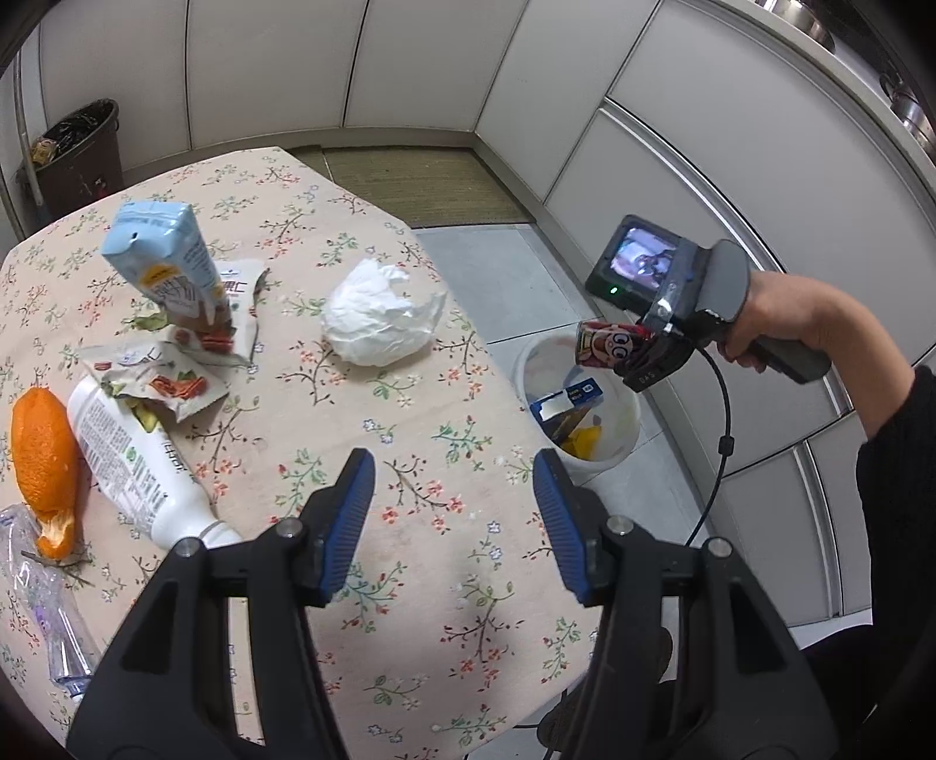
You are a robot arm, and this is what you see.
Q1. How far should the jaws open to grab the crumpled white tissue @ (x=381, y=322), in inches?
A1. 3.0 inches, roughly.

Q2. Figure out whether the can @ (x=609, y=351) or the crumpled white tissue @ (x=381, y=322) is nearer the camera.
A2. The crumpled white tissue is closest.

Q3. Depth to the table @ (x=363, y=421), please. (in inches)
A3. I'd estimate 9.4 inches.

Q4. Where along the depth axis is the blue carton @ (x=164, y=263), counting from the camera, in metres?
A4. 0.136 metres.

